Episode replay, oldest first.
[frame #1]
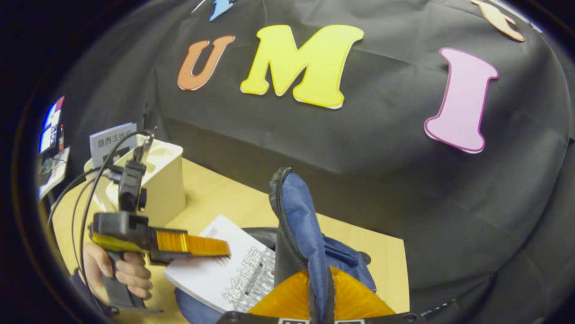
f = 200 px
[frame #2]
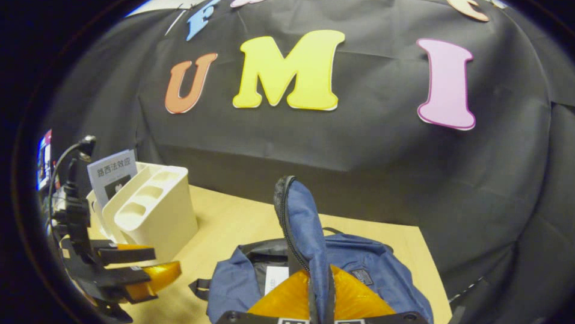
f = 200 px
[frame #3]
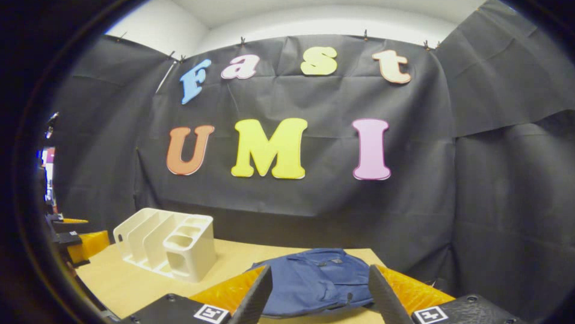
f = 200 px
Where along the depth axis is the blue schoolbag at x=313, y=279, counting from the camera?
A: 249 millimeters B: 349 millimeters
B: 349 millimeters
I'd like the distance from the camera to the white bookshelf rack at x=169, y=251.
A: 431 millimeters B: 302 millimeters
A: 431 millimeters
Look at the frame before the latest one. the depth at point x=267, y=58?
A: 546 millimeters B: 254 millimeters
A: 546 millimeters
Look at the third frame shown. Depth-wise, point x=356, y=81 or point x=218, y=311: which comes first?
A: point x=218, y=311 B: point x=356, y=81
A: point x=218, y=311
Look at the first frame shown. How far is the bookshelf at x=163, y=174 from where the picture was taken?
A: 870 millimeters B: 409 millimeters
B: 409 millimeters
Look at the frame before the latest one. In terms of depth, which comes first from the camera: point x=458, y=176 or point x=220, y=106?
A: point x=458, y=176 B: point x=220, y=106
A: point x=458, y=176
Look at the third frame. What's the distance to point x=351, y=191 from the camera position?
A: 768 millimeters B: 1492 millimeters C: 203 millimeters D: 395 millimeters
A: 768 millimeters
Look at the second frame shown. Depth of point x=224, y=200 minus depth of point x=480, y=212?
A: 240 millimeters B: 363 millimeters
B: 363 millimeters
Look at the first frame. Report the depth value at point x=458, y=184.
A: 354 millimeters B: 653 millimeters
A: 354 millimeters
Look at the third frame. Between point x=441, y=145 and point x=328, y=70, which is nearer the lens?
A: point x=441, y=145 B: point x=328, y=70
A: point x=441, y=145
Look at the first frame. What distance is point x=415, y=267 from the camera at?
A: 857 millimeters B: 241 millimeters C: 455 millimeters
C: 455 millimeters
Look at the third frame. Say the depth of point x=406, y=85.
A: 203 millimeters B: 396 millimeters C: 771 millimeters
C: 771 millimeters
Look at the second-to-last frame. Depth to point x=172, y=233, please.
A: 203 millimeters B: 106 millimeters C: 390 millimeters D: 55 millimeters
C: 390 millimeters
